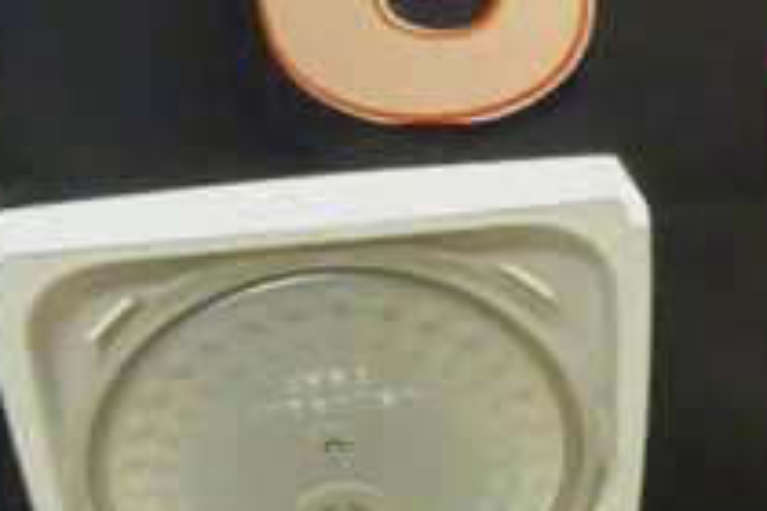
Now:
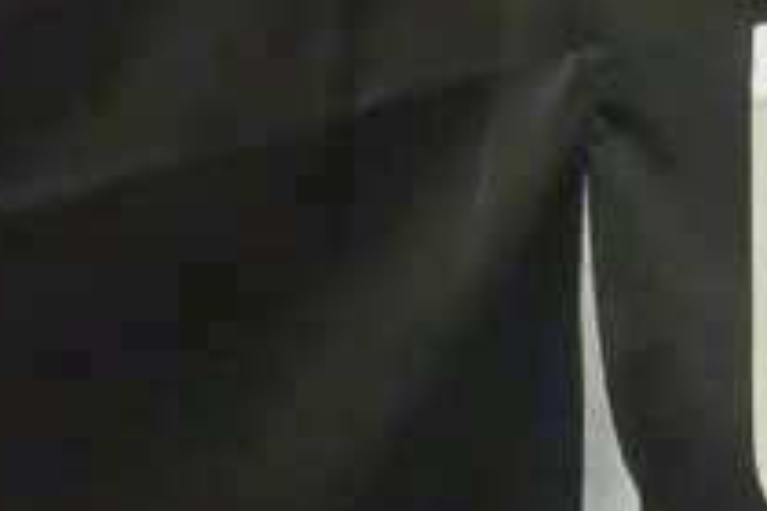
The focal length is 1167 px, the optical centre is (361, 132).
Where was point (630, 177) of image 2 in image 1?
hidden
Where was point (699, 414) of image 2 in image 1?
out of view
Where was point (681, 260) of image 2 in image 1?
hidden
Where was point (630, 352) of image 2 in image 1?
hidden
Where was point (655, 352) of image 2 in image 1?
hidden
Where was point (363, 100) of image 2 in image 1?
out of view
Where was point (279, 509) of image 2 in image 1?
out of view
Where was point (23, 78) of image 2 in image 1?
out of view
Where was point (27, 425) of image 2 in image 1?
out of view
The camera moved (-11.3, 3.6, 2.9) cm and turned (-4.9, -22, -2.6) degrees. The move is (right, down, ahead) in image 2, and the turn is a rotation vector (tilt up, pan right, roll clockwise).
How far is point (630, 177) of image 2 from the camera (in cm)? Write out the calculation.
Same point in image 1: hidden, so can't triangulate
Depth by eye: about 105.9 cm
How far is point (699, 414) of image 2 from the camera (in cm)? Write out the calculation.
Same point in image 1: out of view, so can't triangulate
Depth by eye: about 106.7 cm
